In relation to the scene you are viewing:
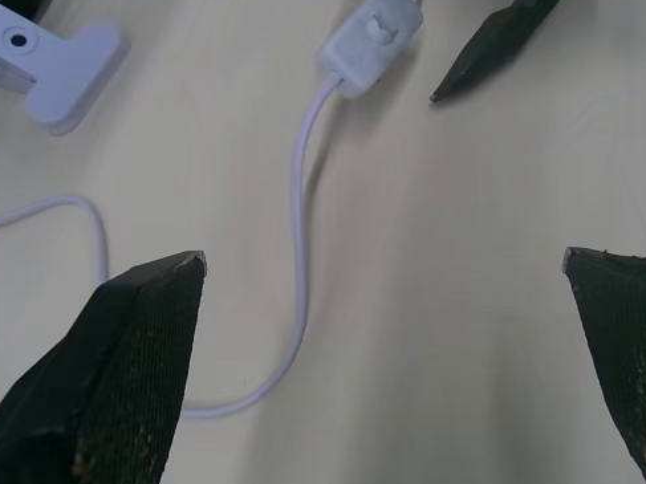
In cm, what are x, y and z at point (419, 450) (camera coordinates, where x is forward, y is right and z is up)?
(17.6, 3.3, -7.0)

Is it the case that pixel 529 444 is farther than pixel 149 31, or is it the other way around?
pixel 149 31

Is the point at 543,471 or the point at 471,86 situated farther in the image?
the point at 471,86

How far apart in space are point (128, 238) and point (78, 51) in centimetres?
12.5

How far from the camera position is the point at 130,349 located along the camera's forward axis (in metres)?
0.071

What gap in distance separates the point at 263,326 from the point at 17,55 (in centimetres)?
21.2

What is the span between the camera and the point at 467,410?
177 millimetres

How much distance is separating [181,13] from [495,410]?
27.6 centimetres

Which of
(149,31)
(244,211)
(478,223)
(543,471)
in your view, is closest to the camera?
(543,471)

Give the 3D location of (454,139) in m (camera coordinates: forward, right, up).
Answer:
(0.222, 0.057, 0.044)

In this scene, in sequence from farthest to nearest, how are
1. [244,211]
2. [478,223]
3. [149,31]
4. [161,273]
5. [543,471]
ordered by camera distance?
1. [149,31]
2. [244,211]
3. [478,223]
4. [543,471]
5. [161,273]

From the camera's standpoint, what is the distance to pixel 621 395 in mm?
83

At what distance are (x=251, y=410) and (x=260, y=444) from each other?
1.3 centimetres

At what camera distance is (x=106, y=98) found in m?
0.296

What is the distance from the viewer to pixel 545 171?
0.204 metres

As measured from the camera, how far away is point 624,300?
0.082 m

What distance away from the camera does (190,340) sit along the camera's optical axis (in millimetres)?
97

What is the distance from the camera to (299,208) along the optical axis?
0.228 m

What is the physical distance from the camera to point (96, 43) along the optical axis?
0.973 ft

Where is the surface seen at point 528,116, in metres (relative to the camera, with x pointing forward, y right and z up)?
(0.216, 0.087, 0.054)

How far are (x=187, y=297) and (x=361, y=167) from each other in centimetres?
14.6

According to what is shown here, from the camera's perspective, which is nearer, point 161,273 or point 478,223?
point 161,273

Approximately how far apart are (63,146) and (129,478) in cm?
26.2
